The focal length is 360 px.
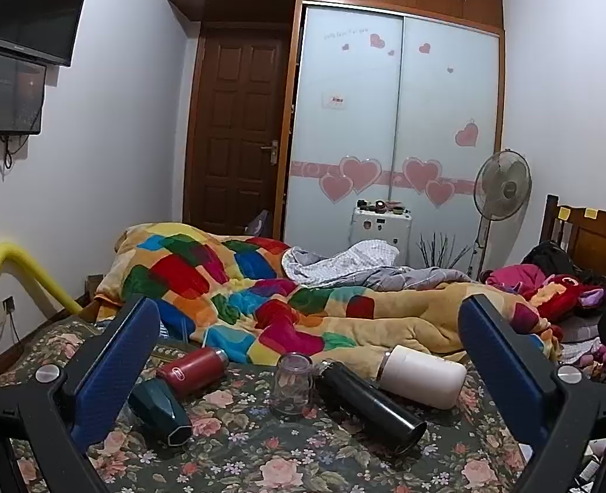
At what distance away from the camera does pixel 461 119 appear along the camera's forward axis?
2.224 m

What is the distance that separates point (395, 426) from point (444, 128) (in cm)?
226.2

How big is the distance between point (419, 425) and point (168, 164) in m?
2.884

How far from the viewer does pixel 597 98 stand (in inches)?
45.89

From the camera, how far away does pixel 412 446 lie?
45.5 cm

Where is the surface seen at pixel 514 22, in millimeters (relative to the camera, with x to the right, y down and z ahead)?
(1522, -1533, 1850)

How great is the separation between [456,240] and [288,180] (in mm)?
1258

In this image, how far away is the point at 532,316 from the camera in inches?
34.75

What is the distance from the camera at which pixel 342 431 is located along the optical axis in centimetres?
49.3

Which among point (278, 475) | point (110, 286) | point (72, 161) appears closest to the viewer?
point (278, 475)

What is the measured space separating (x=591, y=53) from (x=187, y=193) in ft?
10.310

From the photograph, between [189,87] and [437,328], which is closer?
[437,328]

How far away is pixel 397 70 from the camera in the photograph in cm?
216.6

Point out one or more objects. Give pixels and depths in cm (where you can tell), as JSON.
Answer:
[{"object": "white flask", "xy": [420, 374], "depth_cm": 52.8}, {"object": "colourful quilt", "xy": [250, 293], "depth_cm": 112.5}, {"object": "black flask", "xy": [370, 405], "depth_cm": 47.9}, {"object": "small clear glass cup", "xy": [292, 384]}, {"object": "dark green flask", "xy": [161, 411], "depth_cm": 42.3}, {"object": "red flask", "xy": [192, 364], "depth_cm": 54.2}]

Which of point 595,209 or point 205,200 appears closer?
point 595,209

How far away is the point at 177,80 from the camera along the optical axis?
8.751 feet

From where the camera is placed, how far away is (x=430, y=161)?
7.577 feet

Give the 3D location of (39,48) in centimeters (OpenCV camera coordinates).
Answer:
(-105.7, -72.5, 96.2)
